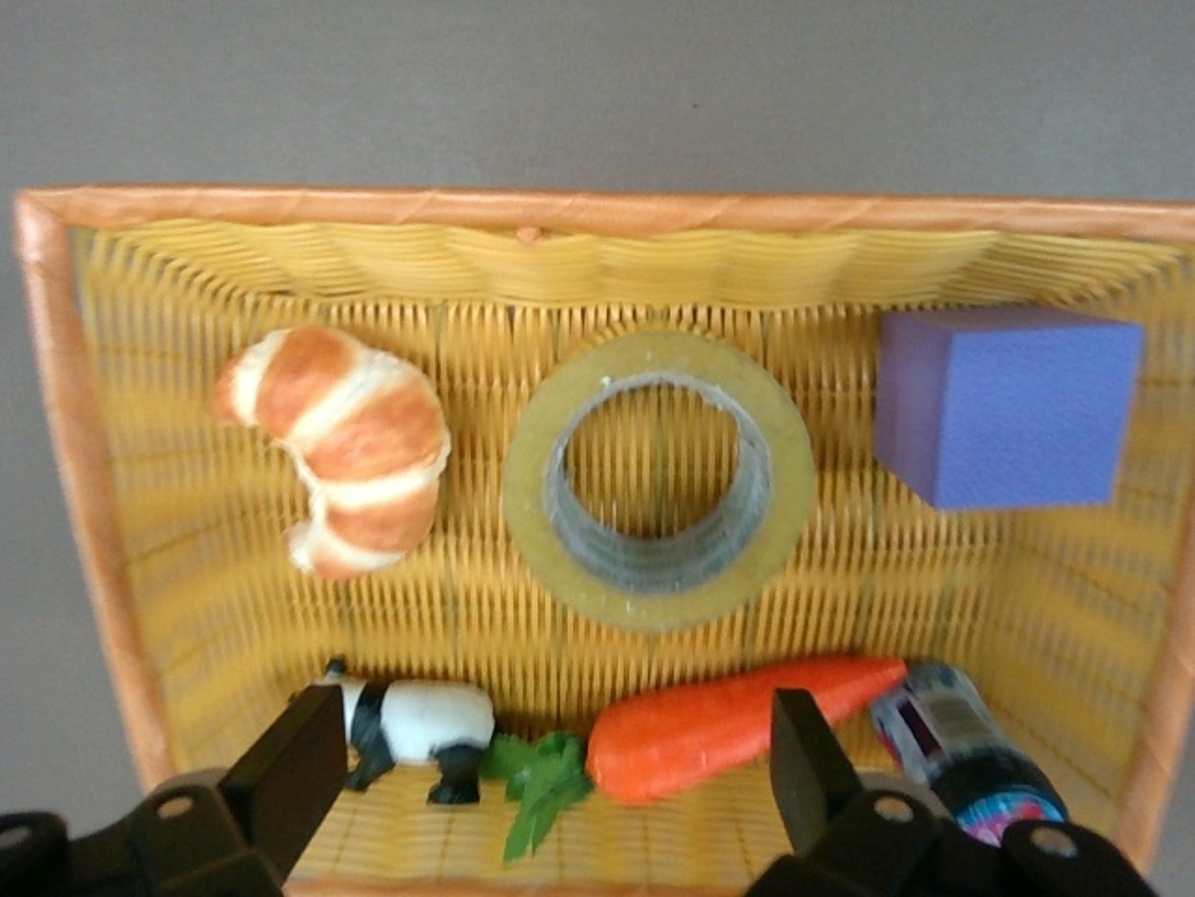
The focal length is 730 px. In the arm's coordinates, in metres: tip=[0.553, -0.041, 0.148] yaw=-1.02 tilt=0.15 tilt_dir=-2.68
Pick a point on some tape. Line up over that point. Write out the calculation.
Tape: at (678, 580)
Spot straight below the gripper: (579, 552)
Error right in the picture ≈ 0.037 m
Error up in the picture ≈ -0.014 m
Picture right, in the arm's axes = (cos(yaw), sin(yaw)) = (cos(-1.02), sin(-1.02)) = (0.523, -0.852)
Picture up, in the arm's axes = (-sin(yaw), cos(yaw)) = (0.852, 0.523)
Move = error right × picture right + error up × picture up = 0.037 × (0.523, -0.852) + (-0.014) × (0.852, 0.523) = (0.007, -0.039) m
Goal = tip + move = (0.553, -0.041) + (0.007, -0.039) = (0.560, -0.080) m
Length of the move = √(0.007² + (-0.039)²) = 0.040 m
Lined up to begin with (within 0.02 m)? 0.040 ≥ 0.02, so no
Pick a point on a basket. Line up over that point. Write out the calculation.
Basket: at (1065, 606)
Spot straight below the gripper: (579, 552)
Error right in the picture ≈ 0.198 m
Error up in the picture ≈ -0.035 m
Picture right, in the arm's axes = (cos(yaw), sin(yaw)) = (cos(-1.02), sin(-1.02)) = (0.523, -0.852)
Picture up, in the arm's axes = (-sin(yaw), cos(yaw)) = (0.852, 0.523)
Move = error right × picture right + error up × picture up = 0.198 × (0.523, -0.852) + (-0.035) × (0.852, 0.523) = (0.074, -0.187) m
Goal = tip + move = (0.553, -0.041) + (0.074, -0.187) = (0.627, -0.228) m
Length of the move = √(0.074² + (-0.187)²) = 0.201 m
Lined up to begin with (within 0.02 m)? 0.201 ≥ 0.02, so no
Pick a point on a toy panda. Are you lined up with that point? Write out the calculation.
Toy panda: at (413, 720)
Spot straight below the gripper: (579, 552)
Error right in the picture ≈ -0.075 m
Error up in the picture ≈ -0.082 m
Picture right, in the arm's axes = (cos(yaw), sin(yaw)) = (cos(-1.02), sin(-1.02)) = (0.523, -0.852)
Picture up, in the arm's axes = (-sin(yaw), cos(yaw)) = (0.852, 0.523)
Move = error right × picture right + error up × picture up = -0.075 × (0.523, -0.852) + (-0.082) × (0.852, 0.523) = (-0.109, 0.021) m
Goal = tip + move = (0.553, -0.041) + (-0.109, 0.021) = (0.444, -0.020) m
Length of the move = √((-0.109)² + 0.021²) = 0.111 m
Lined up (within 0.02 m)? 0.111 ≥ 0.02, so no
